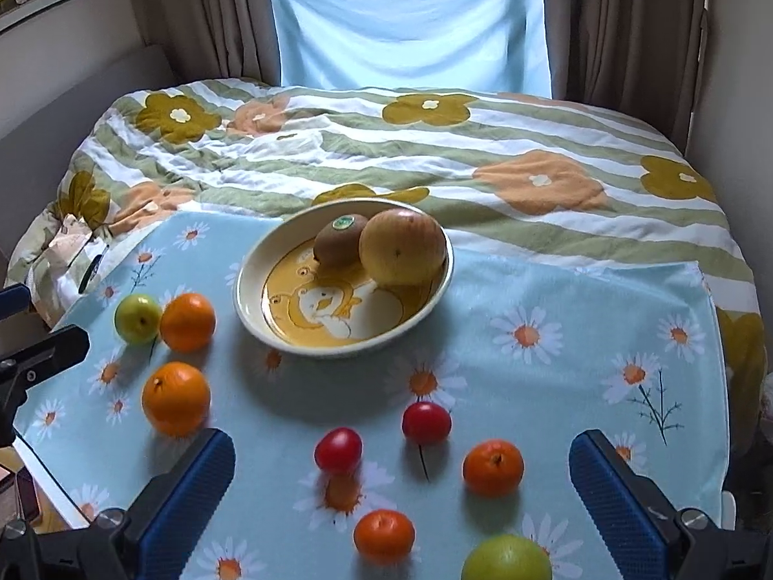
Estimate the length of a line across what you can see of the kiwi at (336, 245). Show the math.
Real span ≈ 5.1 cm
Opposite edges: (332, 267), (344, 215)
Span in the image = √((344 − 332)² + (267 − 215)²) = 53 px
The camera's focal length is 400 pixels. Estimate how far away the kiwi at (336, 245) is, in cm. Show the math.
Depth = focal length × real span / span in the image = 400 × 5.1 / 53 = 38.5 cm
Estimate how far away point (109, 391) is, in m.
0.316
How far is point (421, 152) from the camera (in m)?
0.881
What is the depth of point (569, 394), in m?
0.280
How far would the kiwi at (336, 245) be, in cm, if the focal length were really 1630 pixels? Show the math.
Depth = focal length × real span / span in the image = 1630 × 5.1 / 53 = 156.8 cm
